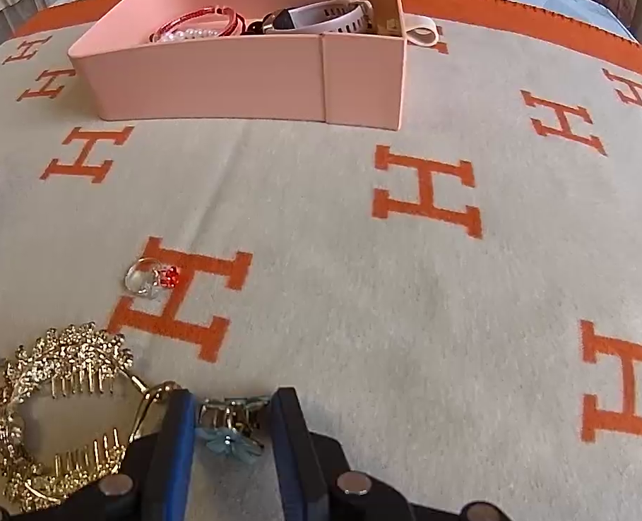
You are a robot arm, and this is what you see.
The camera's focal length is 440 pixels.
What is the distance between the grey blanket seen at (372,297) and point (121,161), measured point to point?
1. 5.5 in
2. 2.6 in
1
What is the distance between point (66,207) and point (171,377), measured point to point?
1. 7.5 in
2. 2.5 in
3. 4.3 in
3
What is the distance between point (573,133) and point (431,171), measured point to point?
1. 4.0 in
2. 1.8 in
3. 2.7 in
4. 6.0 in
1
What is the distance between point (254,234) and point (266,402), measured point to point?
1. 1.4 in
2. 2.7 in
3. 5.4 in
2
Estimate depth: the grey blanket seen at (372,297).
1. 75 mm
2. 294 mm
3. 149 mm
3
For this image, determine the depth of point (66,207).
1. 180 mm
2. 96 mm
1
